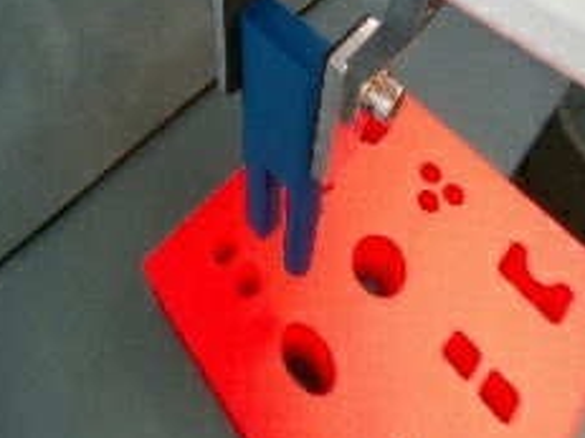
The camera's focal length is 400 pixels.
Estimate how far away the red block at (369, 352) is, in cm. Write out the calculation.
True span: about 24.0 cm
Edges: (241, 431), (566, 233)
Span in the image = sqrt((566 - 241)^2 + (431 - 233)^2) = 381 px
Distance = focal length * true span / span in the image = 400 * 24.0 / 381 = 25.2 cm
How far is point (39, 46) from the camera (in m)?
0.322
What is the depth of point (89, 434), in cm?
26.7
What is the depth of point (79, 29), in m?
0.336
